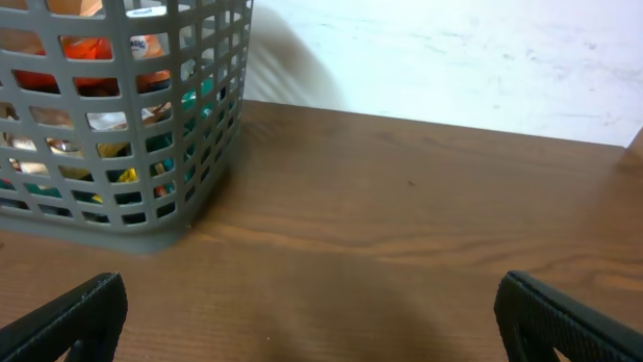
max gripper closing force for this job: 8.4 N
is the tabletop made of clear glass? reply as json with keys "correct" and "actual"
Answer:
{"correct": false, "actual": "brown with a wood grain look"}
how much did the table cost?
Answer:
can't tell from a photo
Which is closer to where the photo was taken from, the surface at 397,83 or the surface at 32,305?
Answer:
surface at 32,305
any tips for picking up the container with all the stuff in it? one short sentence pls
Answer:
grip it firmly by the rim and keep it level so nothing spills out.
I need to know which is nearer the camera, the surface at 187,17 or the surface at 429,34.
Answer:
surface at 187,17
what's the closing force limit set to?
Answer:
8.4 N
